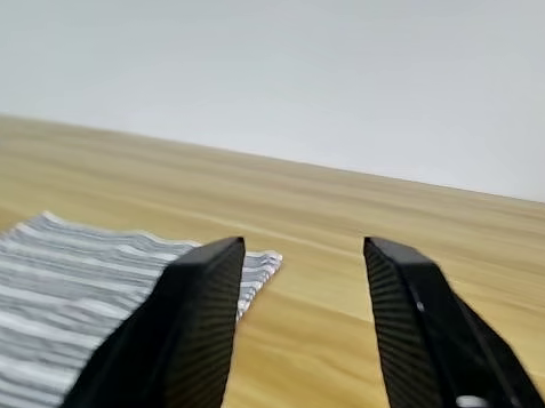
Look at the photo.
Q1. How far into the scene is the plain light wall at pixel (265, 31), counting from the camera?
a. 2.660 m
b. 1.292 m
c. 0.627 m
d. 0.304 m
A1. c.

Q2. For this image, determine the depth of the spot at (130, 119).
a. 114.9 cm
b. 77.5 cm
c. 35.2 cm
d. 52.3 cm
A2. b.

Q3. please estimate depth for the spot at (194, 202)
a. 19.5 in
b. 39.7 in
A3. a.

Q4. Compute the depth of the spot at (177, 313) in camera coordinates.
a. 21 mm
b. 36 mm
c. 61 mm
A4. c.

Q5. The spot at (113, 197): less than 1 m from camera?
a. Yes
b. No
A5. a.

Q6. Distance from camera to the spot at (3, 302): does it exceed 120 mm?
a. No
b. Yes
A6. b.

